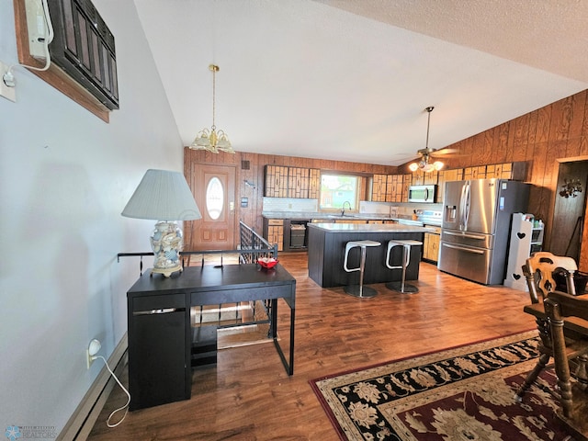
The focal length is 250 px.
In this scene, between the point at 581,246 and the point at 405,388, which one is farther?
the point at 581,246

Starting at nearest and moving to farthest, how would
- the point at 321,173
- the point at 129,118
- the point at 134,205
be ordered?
the point at 134,205 < the point at 129,118 < the point at 321,173

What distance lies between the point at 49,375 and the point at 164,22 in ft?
9.17

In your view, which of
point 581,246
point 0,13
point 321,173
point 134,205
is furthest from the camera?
point 321,173

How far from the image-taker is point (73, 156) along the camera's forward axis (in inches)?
50.0

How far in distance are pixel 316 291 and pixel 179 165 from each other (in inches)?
148

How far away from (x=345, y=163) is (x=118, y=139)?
561cm

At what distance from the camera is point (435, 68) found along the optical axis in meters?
2.99

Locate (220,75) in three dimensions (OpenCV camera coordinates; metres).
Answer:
(-0.91, -1.80, 3.08)

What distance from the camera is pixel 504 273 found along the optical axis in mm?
4094

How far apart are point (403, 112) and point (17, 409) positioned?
16.2 feet

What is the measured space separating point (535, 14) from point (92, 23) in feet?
10.4

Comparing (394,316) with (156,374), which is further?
(394,316)

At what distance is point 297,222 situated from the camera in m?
6.16

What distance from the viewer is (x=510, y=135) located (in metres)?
4.46

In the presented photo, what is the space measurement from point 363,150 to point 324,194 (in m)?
1.56

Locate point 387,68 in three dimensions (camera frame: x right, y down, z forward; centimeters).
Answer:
(112, -182, 296)

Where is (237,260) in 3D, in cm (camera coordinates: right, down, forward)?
(-116, 82, 506)

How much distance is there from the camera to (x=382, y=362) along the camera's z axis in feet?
6.55

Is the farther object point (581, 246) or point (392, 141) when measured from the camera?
point (392, 141)

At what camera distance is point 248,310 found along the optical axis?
10.3 feet

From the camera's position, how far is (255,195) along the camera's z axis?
613 cm

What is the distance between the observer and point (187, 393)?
5.17 ft
